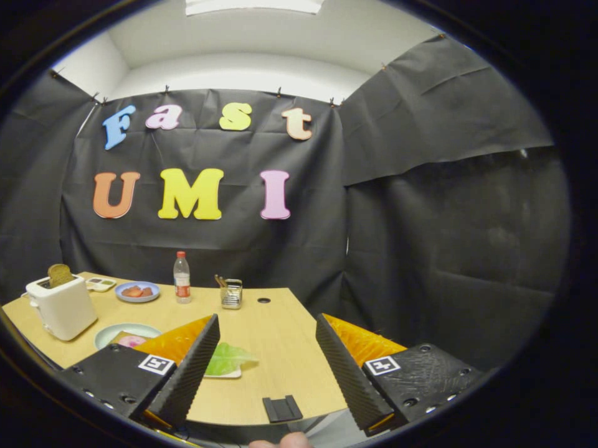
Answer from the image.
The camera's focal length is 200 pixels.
range delta pixel 363,157 minus the bottle near 181,277: 38.0cm
true distance pixel 401,223 to the bottle near 181,277: 91.2cm
direct distance pixel 280,122–pixel 363,157: 57.9cm
pixel 401,223 distance to camera: 77.6cm
true distance pixel 360,305 to pixel 439,268: 53.5cm
pixel 405,123 z-depth: 67.8cm
